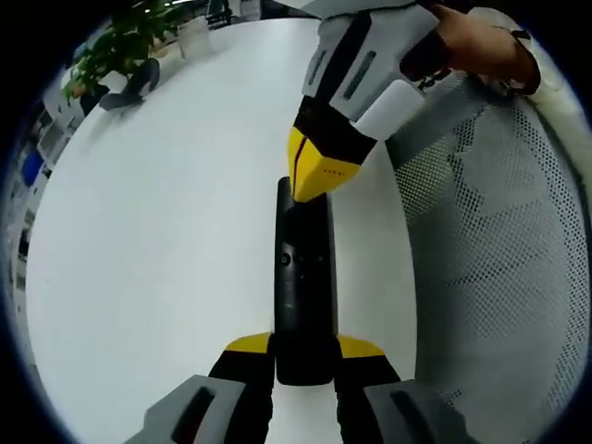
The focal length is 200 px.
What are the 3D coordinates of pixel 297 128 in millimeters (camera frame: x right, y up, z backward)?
(-5, 67, -107)

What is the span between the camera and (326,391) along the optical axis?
4.35 inches

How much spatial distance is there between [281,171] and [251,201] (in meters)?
0.038

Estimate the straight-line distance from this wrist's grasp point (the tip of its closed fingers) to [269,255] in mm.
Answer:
47

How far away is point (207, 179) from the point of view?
162 mm

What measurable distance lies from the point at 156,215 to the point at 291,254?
14.1 centimetres

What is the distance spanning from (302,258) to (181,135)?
21.6cm

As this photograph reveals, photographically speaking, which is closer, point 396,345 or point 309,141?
point 309,141

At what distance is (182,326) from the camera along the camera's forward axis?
0.121 m

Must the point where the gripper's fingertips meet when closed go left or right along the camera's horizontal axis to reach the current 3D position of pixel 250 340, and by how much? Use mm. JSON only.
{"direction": "left", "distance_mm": 26}

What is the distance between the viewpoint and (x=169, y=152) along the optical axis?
17.5cm

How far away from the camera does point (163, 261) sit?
0.136 meters

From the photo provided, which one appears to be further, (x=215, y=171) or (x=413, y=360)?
(x=215, y=171)

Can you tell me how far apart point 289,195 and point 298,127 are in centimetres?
5.0

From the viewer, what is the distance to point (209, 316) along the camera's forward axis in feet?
0.412

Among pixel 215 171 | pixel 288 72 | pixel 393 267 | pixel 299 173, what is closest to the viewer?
pixel 299 173

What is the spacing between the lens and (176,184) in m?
0.160

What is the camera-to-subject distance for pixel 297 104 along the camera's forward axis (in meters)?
0.202

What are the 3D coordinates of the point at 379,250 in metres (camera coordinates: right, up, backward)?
(0.058, -0.010, -0.145)

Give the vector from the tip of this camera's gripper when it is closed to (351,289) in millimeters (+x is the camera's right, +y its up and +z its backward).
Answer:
(36, 13, -11)

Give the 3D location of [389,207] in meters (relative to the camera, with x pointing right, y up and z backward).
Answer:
(0.074, 0.026, -0.158)

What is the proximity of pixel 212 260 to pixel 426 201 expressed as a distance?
21.8 centimetres

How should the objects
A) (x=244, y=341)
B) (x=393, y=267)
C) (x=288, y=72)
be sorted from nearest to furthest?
(x=244, y=341)
(x=393, y=267)
(x=288, y=72)

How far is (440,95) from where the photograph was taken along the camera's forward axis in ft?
0.381

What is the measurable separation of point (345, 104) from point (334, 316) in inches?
4.40

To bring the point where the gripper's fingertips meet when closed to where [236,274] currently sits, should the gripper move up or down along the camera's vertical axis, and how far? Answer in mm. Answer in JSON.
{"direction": "up", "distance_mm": 23}

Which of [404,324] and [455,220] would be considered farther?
[455,220]
